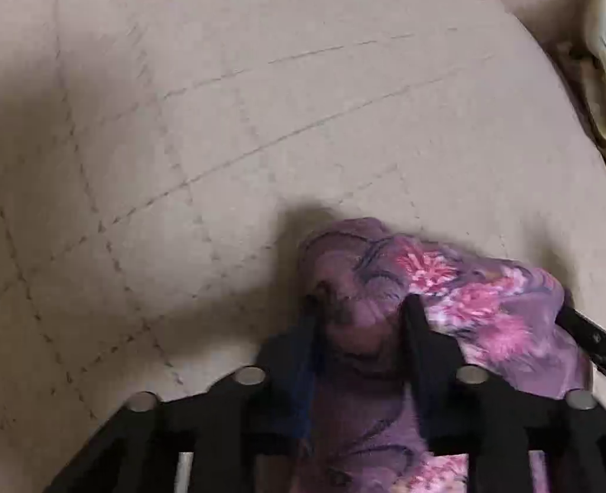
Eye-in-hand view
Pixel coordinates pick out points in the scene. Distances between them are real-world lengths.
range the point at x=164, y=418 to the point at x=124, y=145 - 8.7 centimeters
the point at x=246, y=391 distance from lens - 7.7 centimeters
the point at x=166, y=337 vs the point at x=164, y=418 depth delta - 3.4 centimeters
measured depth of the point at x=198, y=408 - 7.5 centimeters
